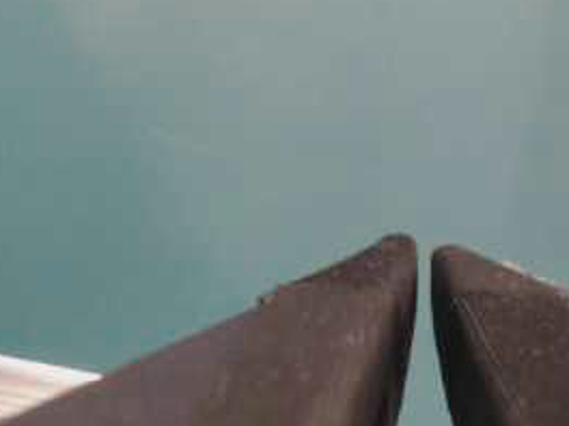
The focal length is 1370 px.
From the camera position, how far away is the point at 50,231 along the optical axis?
0.278 m

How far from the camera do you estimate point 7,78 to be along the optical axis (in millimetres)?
292

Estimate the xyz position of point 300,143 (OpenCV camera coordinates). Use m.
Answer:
(0.003, -0.015, 0.286)

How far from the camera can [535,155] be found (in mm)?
284

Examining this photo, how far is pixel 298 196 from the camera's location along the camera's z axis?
28.1 centimetres

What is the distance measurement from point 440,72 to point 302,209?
0.144 feet

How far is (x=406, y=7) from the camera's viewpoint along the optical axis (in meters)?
0.299

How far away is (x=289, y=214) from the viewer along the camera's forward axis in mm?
279

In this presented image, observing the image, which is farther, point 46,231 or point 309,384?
point 46,231

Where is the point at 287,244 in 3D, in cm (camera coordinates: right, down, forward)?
(0.1, 0.6, 27.7)

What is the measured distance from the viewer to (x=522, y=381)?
0.094 meters

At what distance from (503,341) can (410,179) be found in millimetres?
177

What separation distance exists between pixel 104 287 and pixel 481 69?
0.092m

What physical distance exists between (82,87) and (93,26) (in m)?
0.015

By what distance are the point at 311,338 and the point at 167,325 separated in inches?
6.61

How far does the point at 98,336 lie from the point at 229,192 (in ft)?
0.130

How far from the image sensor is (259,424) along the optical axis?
0.275 ft

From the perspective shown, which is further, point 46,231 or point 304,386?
point 46,231

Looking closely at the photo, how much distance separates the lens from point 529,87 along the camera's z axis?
0.955ft

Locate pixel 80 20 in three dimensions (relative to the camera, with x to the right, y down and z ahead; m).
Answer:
(-0.043, -0.041, 0.298)
